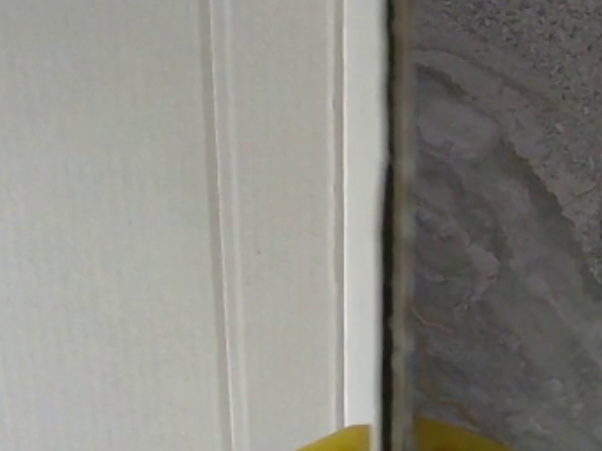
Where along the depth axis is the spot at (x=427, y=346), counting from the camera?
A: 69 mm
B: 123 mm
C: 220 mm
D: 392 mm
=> C
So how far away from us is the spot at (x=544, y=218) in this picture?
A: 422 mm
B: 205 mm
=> B
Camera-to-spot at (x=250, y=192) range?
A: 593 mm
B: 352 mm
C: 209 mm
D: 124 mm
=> C
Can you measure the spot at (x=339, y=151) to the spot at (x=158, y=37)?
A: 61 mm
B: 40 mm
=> A
